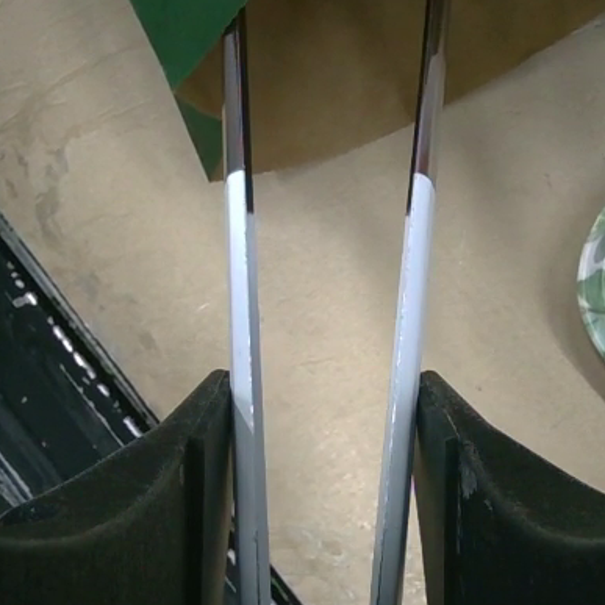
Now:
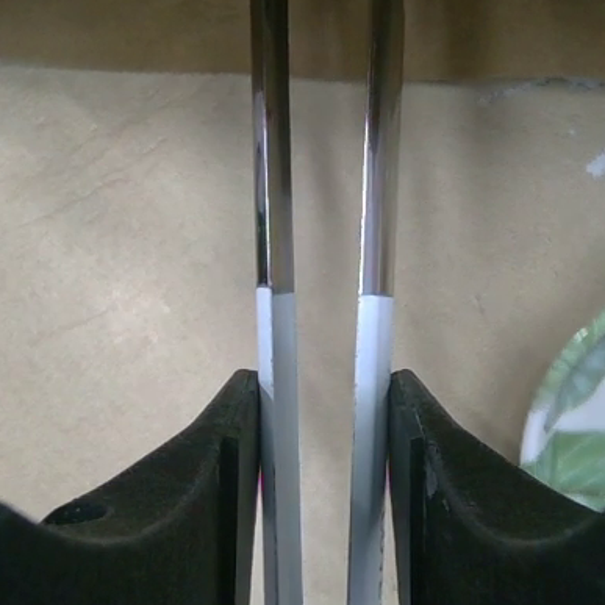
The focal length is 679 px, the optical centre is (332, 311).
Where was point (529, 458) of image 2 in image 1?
[582, 280]
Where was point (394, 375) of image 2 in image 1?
on the gripper
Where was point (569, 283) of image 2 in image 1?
out of view
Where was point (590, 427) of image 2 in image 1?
out of view
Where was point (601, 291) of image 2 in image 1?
out of view
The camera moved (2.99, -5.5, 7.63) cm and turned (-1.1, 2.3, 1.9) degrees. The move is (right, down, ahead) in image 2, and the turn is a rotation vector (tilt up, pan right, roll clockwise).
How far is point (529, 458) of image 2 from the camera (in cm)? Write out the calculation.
Match in image 1: (582, 280)
Lens distortion: small
Corrected for the turn = (582, 280) rotated by (1.1, -2.3, -1.9) degrees = (550, 260)
Parallax in y = 260 − 458 = -198 px
Pixels from centre = 260 − 311 = -51 px
Depth = (focal length × move down − pixels from centre × move ahead) ÷ parallax = (679 × (-5.5) − (-51) × 7.63) ÷ (-198) = (-3734.5 − (-389.13)) ÷ (-198) = -3345.37 ÷ (-198) = 16.9 cm
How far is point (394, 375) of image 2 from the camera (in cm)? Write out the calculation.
Match in image 1: it moves with the camera, so can't triangulate
Depth ≈ 13.8 cm
